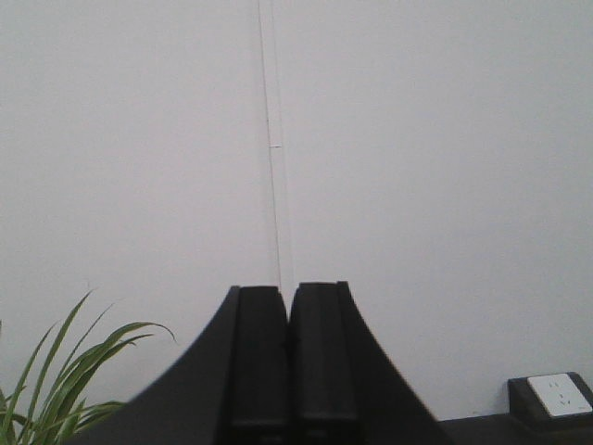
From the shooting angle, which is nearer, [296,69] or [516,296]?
[296,69]

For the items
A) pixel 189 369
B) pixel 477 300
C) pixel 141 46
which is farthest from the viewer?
pixel 477 300

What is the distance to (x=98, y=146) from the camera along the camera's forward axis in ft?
2.770

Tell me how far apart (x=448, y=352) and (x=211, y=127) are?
648mm

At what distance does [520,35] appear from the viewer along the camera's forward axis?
0.917 metres

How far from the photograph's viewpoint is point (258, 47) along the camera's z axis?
0.868 meters

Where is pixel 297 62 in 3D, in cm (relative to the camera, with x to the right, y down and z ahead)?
(2.1, -27.0, 87.6)

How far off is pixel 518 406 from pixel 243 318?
1.001 meters

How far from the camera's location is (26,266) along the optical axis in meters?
0.836

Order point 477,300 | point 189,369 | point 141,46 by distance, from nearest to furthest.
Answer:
point 189,369 → point 141,46 → point 477,300

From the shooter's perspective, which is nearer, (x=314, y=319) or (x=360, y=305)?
(x=314, y=319)

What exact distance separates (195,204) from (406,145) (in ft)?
1.410

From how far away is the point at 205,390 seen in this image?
7.5 cm

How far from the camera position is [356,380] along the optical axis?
0.262 ft

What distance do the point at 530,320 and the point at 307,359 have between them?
1007 millimetres

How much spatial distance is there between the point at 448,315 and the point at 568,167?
0.392 meters

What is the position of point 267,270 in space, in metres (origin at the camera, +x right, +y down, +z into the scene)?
(-0.038, 0.130, 0.881)

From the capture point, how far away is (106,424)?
0.222 feet

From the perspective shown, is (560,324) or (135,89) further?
(560,324)

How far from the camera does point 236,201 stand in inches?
34.40

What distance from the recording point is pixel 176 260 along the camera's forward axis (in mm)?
863

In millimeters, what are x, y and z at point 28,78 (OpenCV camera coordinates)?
(-466, -225, 826)

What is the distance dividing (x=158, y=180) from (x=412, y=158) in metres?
0.496
